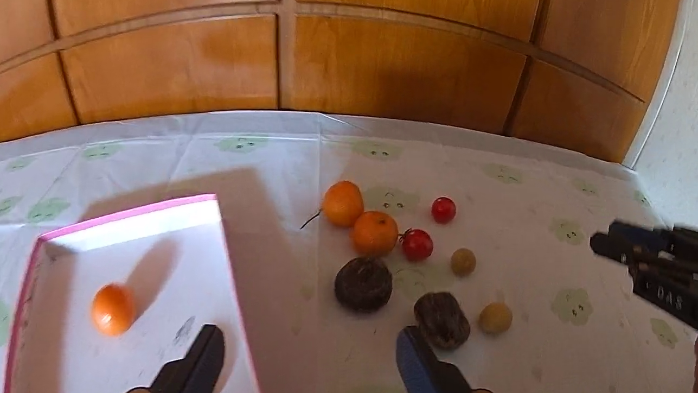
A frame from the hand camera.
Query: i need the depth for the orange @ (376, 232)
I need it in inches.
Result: roughly 10 in
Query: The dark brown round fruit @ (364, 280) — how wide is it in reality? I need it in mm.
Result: roughly 42 mm
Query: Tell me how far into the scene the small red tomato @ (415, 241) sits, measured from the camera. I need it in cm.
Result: roughly 27 cm
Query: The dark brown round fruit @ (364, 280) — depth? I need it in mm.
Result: roughly 238 mm
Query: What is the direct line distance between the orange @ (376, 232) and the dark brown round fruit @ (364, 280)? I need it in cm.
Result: roughly 5 cm
